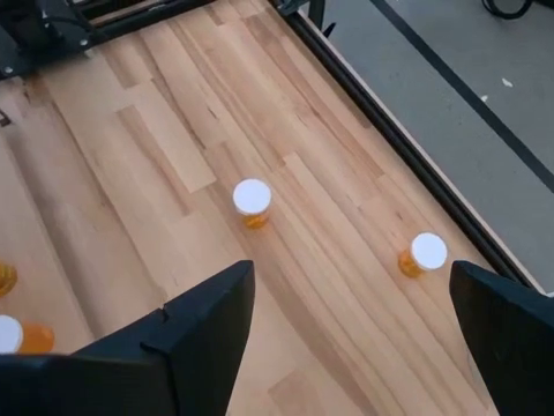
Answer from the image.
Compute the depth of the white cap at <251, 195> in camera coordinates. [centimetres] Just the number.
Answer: 45.4
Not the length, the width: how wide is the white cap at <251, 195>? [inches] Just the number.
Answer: 1.7
